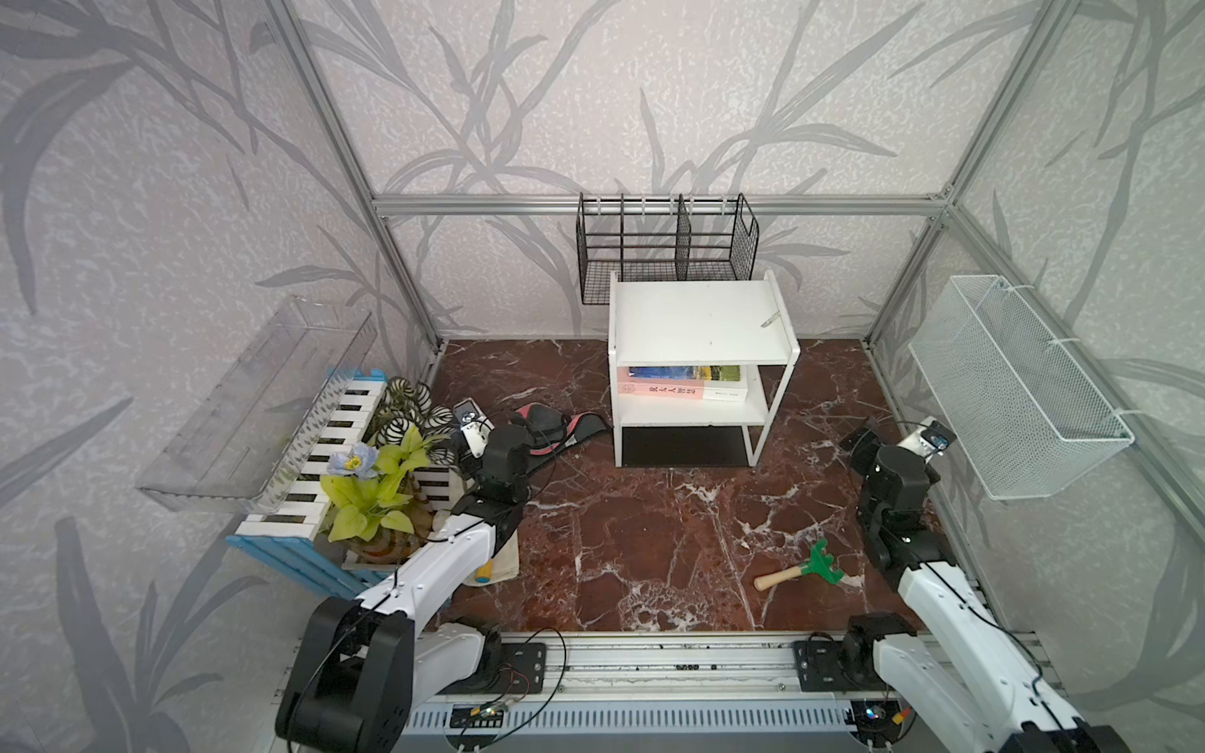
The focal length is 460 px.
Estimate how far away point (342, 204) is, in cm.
90.2
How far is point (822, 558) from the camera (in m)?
0.865
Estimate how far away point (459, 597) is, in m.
0.826
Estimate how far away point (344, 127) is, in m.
0.850
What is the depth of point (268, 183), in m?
0.724
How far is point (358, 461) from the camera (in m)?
0.666
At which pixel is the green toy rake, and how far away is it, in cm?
(821, 564), 86.1 cm
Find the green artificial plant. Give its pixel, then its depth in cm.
(363, 483), 72.5 cm
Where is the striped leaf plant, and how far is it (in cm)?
(403, 406), 78.2 cm
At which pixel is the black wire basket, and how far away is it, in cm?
(629, 234), 104.4 cm
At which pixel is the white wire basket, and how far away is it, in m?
(1008, 420), 0.804 m
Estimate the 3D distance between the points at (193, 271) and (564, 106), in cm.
61.8
